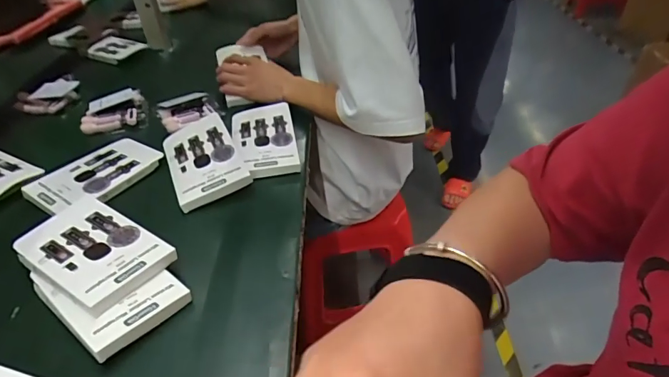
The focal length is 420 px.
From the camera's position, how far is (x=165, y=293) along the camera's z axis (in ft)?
1.47

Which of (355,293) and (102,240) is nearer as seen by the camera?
(102,240)

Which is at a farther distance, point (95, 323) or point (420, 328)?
point (95, 323)

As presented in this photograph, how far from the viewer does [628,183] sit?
265mm

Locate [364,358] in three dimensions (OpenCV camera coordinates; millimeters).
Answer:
(13, 74, 182)

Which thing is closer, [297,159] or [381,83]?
[381,83]

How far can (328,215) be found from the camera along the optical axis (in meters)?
0.87

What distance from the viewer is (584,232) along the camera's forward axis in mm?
317

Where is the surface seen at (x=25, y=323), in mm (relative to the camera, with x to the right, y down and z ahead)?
(-407, 178, 550)

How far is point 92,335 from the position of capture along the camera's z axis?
0.40m

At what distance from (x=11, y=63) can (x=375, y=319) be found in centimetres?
123.4

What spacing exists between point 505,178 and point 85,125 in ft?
2.24

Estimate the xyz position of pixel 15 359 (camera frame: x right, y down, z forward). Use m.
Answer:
(-0.425, 0.227, 0.556)

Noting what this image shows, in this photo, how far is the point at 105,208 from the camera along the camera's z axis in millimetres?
522

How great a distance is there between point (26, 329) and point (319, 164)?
0.53 m

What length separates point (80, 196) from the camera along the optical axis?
22.12 inches

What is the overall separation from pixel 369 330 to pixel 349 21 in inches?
19.06

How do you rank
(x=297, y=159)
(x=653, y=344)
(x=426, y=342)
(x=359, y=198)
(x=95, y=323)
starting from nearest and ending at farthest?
(x=426, y=342), (x=653, y=344), (x=95, y=323), (x=297, y=159), (x=359, y=198)

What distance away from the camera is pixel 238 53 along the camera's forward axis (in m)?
0.83

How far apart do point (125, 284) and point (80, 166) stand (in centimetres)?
27.6

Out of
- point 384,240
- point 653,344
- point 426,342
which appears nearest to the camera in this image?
point 426,342

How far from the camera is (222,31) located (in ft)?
4.04

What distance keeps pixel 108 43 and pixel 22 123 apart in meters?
0.30
